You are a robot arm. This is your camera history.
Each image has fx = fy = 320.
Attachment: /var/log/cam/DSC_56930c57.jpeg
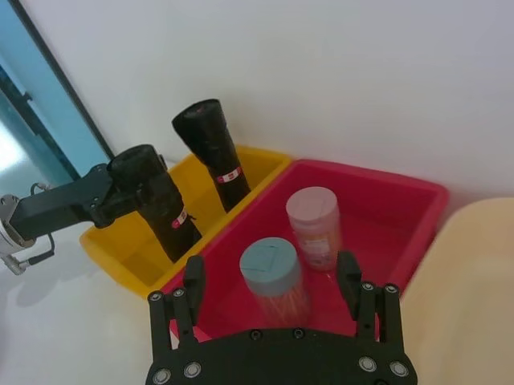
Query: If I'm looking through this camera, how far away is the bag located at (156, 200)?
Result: Around 32.2 cm
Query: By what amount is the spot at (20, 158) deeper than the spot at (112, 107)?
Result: Around 115.3 cm
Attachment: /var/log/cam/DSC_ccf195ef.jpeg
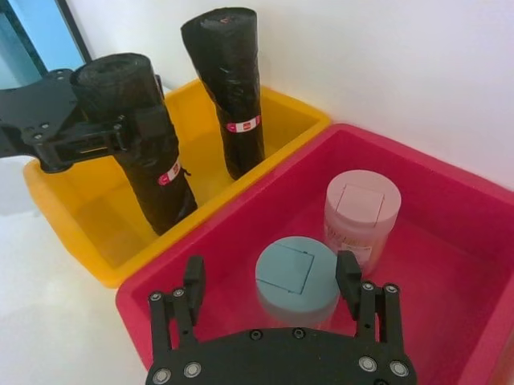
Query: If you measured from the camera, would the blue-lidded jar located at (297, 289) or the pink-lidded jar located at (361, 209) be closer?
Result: The blue-lidded jar
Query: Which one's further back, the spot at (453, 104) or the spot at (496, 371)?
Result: The spot at (453, 104)
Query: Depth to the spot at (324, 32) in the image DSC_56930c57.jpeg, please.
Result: Around 28.9 cm
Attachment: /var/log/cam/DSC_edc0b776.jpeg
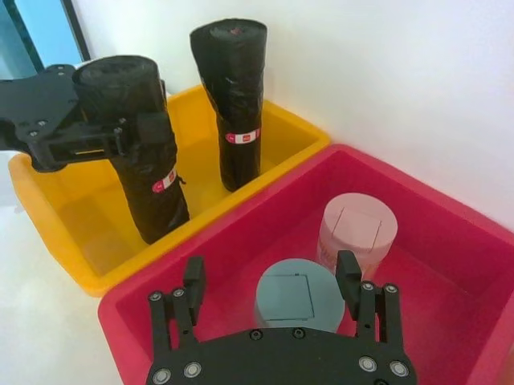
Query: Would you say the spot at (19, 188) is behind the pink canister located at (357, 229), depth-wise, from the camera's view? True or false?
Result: True
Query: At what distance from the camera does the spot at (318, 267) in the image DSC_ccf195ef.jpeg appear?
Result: Around 17.9 cm
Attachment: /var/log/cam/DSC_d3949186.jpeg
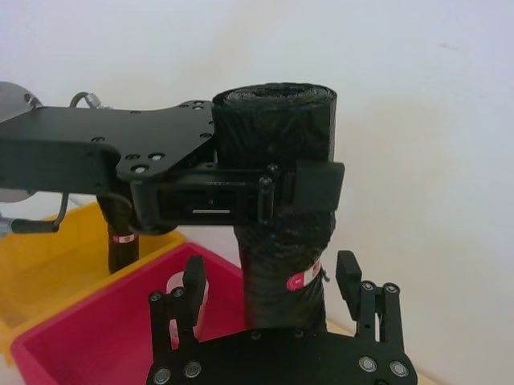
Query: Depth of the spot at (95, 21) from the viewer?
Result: Around 47.0 cm
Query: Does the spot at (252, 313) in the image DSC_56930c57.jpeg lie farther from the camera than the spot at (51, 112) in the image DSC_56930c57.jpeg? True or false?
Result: False
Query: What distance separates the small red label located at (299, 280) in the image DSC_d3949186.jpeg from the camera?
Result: Around 15.1 cm
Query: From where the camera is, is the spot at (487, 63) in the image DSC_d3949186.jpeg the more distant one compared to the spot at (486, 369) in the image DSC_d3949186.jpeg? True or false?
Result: False
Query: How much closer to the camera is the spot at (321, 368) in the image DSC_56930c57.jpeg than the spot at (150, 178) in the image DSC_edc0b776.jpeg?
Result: 13.0 cm
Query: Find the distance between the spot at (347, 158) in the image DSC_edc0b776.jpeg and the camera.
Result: Around 28.8 cm
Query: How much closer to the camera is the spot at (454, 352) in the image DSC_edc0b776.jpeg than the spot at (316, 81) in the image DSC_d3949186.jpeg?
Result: 9.8 cm
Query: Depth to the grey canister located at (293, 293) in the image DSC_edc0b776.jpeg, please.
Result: Around 17.5 cm
